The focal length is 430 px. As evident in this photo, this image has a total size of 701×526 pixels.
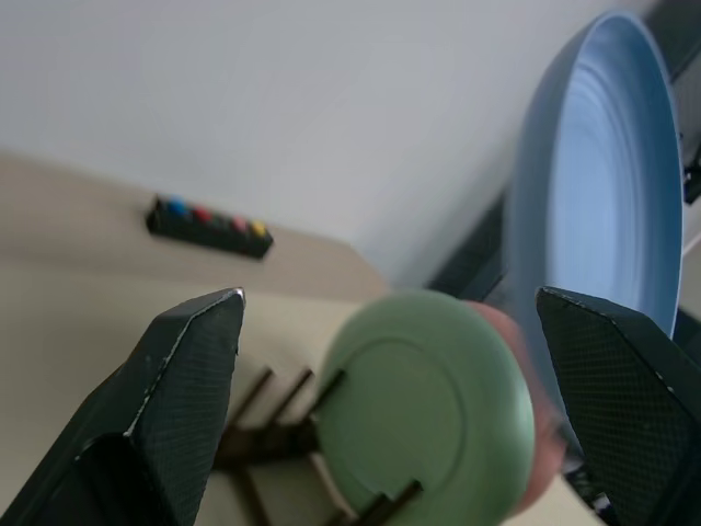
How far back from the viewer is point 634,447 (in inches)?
2.66

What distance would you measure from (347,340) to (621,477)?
247 mm

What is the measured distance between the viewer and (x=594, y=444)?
0.079 metres

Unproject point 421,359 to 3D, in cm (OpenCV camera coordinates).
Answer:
(4.3, 5.9, 26.6)

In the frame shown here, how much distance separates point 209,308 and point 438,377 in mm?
201

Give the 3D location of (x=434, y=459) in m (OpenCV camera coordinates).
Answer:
(0.049, 0.115, 0.252)

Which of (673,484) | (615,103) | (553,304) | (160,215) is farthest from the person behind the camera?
(160,215)

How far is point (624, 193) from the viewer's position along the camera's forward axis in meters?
0.281

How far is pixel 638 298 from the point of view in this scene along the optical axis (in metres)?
0.286

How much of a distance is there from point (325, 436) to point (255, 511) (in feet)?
0.224

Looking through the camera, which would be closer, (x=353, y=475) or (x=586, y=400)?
(x=586, y=400)

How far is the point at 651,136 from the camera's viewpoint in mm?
280

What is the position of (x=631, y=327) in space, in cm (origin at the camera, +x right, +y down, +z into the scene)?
(4.8, 1.1, 7.3)

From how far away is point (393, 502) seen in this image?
9.96 inches

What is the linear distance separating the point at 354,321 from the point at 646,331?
0.247m

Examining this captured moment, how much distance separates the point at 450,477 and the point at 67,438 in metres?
0.232

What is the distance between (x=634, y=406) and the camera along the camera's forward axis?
6.7 centimetres

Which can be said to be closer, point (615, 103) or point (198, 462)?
point (198, 462)

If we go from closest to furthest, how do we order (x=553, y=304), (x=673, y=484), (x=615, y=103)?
1. (x=673, y=484)
2. (x=553, y=304)
3. (x=615, y=103)

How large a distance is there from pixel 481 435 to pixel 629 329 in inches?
7.42

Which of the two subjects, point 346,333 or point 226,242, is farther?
point 226,242

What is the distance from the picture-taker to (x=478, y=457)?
0.783 ft

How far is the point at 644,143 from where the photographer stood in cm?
28.0
